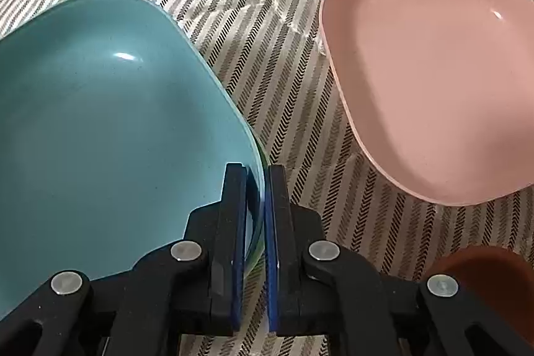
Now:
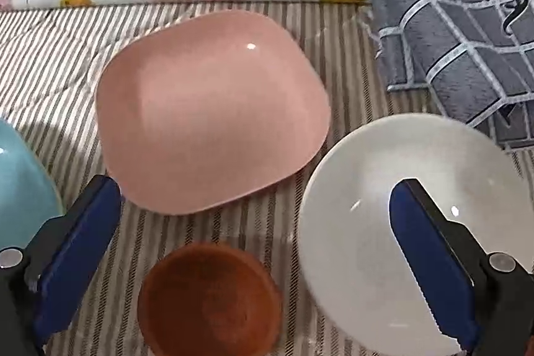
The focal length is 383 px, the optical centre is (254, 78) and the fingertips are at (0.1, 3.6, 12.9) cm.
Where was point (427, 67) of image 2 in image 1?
out of view
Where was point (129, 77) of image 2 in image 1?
[356, 6]
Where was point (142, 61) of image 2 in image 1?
out of view
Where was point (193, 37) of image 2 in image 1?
out of view
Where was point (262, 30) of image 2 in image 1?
out of view
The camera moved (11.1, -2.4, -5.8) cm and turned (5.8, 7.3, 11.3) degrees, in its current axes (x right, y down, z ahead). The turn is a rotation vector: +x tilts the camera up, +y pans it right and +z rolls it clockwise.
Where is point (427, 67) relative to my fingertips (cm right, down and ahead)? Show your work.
In image 1: out of view, so can't triangulate
Depth by eye ~ 22.0 cm
Right of the camera ~ 10.7 cm
Down from the camera ~ -0.7 cm
From the fingertips = (right, down, depth) - fingertips = (10.7, -0.7, 22.0) - (0.1, 3.6, 12.9) = (10.6, -4.3, 9.1) cm
Between the fingers? no
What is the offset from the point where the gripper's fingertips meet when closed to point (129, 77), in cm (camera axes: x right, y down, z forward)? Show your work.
In image 1: (356, 6)
Lens distortion: small
Corrected for the turn = (356, 6) rotated by (-5.8, -7.3, -11.3) degrees = (293, 33)
Shift in x = 293 - 129 = 164 px
Pixels from centre = 293 - 254 = 39 px
Depth = (focal length * move right - pixels from centre * move ahead) / shift = (383 * 11.1 - 39 * (-5.8)) / 164 = (4251.3 - (-226.2)) / 164 = 4477.5 / 164 = 27.3 cm
Right of the camera ~ -9.2 cm
Down from the camera ~ -0.1 cm
From the fingertips = (right, down, depth) - fingertips = (-9.2, -0.1, 27.3) - (0.1, 3.6, 12.9) = (-9.3, -3.7, 14.4) cm
Between the fingers? no
